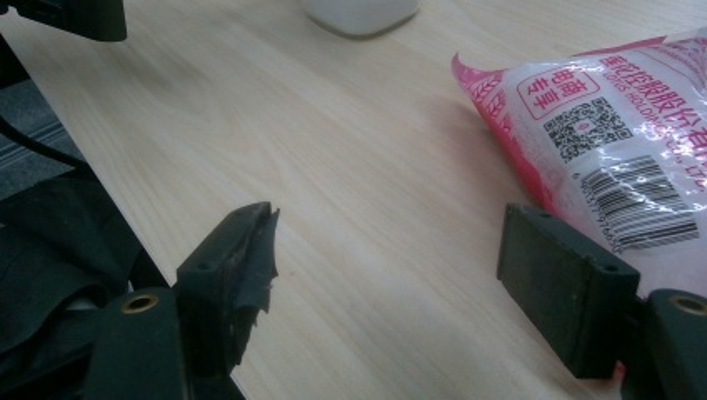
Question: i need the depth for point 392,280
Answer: 5.5 in.

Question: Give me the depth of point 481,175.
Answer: 6.7 in.

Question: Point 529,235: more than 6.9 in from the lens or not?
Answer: Nope.

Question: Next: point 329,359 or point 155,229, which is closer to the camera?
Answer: Point 329,359.

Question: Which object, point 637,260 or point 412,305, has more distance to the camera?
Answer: Point 412,305.

